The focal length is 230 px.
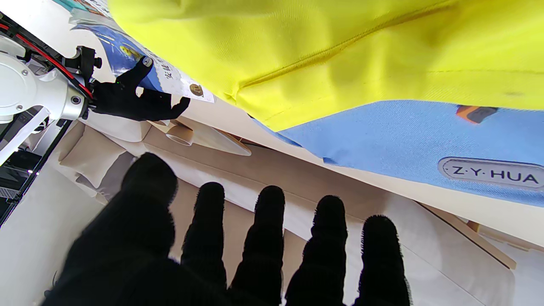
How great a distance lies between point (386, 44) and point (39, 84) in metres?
0.42

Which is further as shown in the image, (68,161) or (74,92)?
(68,161)

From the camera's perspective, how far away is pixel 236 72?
0.19 metres

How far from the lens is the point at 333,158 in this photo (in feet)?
0.91

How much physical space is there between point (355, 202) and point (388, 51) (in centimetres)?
47.5

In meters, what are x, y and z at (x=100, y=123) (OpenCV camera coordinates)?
(-0.648, -0.140, 0.937)

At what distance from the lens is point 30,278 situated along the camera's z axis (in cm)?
73.0

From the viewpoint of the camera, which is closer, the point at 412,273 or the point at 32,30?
the point at 412,273

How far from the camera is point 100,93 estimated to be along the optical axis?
14.89 inches

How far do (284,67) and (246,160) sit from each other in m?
0.52

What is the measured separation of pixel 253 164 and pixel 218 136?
147mm

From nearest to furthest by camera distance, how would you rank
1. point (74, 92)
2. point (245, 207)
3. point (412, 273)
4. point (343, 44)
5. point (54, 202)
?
point (343, 44)
point (74, 92)
point (412, 273)
point (245, 207)
point (54, 202)

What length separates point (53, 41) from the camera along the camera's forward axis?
27.03 inches

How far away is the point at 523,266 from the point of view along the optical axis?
432 millimetres

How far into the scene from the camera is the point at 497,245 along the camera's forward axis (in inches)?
17.96

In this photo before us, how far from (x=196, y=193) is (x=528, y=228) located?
2.366 feet

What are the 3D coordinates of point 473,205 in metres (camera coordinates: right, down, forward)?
(0.334, 0.074, 0.358)

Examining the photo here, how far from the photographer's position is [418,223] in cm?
49.4

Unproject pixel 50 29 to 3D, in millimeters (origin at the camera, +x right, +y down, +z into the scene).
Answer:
(-559, -342, 605)

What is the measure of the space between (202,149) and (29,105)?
46.7cm

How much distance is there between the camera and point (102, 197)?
819mm

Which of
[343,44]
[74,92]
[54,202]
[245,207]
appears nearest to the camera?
[343,44]

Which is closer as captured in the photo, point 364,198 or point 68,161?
point 364,198
